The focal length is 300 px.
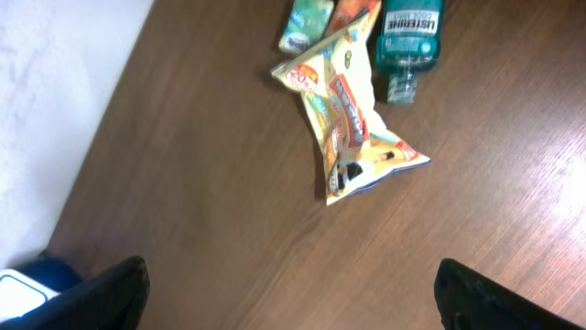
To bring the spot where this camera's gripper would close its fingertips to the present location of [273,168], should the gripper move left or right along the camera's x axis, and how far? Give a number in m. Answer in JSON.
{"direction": "left", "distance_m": 0.025}

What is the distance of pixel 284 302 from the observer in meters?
0.44

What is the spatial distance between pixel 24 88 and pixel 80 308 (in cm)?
48.5

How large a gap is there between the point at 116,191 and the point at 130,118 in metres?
0.13

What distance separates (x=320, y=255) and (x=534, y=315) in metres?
0.38

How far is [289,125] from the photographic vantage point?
42.9 cm

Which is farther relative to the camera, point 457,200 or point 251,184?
point 251,184

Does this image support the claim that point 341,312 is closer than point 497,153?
No

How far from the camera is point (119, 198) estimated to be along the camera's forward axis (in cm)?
52.7

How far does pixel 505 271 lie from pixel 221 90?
17.87 inches

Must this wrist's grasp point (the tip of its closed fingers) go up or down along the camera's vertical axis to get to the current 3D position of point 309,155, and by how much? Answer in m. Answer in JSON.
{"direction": "up", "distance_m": 0.047}

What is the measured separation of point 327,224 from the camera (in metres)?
0.42

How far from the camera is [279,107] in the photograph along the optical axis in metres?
0.43

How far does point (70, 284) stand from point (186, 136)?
353mm

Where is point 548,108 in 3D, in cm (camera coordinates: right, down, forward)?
(29.6, -6.3, 33.7)

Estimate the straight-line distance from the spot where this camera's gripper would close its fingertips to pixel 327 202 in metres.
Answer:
0.31

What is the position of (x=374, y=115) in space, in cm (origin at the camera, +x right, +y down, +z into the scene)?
(10.8, -6.2, 38.0)

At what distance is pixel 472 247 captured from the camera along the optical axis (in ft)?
1.20

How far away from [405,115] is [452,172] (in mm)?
93

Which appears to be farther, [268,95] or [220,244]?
[220,244]

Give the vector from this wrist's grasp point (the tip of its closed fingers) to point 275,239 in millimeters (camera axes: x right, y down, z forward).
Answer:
(-22, 77, 346)

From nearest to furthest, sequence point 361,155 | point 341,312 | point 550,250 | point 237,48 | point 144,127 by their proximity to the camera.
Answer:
point 361,155 → point 550,250 → point 341,312 → point 237,48 → point 144,127

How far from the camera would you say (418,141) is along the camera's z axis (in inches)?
14.92

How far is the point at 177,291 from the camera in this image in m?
0.50

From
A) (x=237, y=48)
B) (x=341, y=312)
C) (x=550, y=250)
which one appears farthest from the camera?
(x=237, y=48)

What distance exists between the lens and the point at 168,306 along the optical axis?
1.649ft

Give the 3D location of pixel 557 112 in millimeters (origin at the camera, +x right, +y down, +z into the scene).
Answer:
(304, -59, 335)
